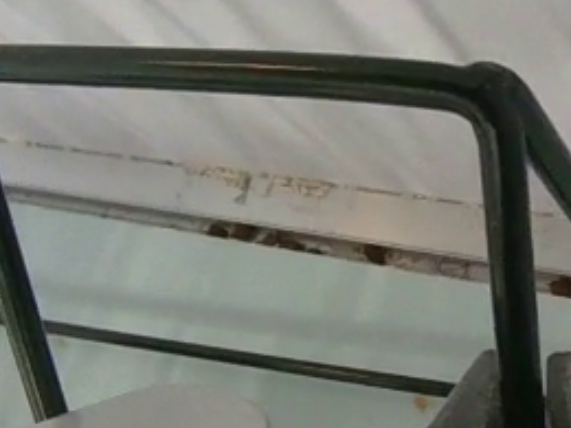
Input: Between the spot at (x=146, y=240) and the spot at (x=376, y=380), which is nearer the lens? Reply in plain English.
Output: Going with the spot at (x=376, y=380).
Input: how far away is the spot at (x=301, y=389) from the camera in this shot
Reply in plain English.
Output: About 33.7 centimeters.
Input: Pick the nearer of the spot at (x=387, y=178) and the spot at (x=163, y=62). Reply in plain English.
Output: It looks like the spot at (x=163, y=62) is nearer.
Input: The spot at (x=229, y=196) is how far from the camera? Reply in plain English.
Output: Depth: 39.2 centimeters.
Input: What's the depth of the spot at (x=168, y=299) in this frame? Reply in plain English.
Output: I'd say 38.3 centimeters.
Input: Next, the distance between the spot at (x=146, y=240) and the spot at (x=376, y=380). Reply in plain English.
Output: Around 12.3 centimeters.
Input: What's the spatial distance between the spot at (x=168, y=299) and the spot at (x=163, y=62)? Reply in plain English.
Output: The distance is about 28.0 centimeters.
